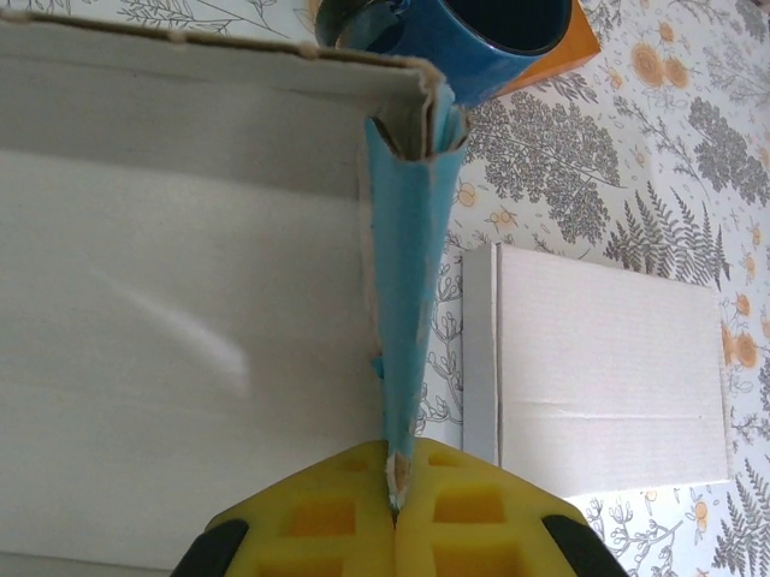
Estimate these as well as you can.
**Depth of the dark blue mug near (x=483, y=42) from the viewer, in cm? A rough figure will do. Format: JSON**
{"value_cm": 19}

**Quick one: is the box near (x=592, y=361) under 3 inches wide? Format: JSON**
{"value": false}

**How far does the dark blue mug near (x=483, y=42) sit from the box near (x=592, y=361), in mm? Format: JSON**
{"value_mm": 175}

